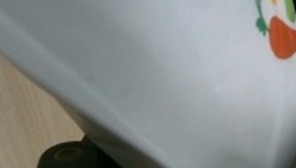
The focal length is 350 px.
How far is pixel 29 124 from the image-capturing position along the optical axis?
215 millimetres

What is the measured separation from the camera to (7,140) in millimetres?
201

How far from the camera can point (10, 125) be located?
20.3 centimetres

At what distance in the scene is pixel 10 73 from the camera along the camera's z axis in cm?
20.5

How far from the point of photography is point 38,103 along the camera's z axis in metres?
0.222

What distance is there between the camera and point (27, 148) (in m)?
0.213

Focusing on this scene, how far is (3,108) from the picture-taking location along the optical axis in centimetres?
20.1
